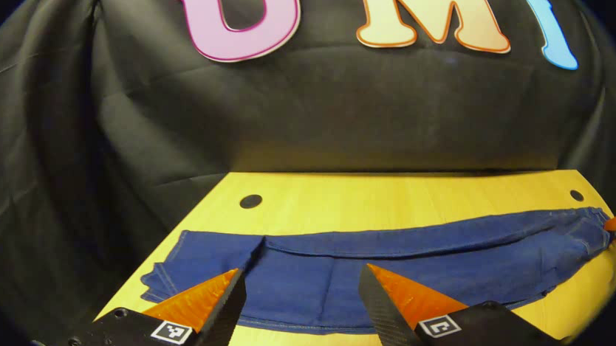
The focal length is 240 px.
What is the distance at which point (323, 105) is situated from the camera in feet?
1.539

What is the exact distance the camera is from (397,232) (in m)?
0.354

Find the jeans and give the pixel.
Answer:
[388,262]

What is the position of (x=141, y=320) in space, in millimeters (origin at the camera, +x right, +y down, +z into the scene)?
(-66, 68, 59)

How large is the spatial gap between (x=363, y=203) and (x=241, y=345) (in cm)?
36.3

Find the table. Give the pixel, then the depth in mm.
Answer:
[416,197], 454 mm

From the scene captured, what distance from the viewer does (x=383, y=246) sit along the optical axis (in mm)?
332

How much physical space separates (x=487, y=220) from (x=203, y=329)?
41.8 cm

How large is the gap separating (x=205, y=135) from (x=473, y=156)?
26.34 inches

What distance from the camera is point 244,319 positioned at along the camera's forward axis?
0.811ft

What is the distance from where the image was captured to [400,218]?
0.407m

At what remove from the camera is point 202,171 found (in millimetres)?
648

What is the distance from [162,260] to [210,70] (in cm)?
47.5

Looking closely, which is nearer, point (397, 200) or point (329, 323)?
point (329, 323)

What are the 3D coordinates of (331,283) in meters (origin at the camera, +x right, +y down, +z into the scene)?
(0.033, 0.172, 0.291)

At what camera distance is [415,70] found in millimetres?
379

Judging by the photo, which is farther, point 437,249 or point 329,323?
point 437,249

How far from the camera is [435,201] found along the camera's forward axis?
0.431 m

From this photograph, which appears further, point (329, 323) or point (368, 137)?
point (368, 137)
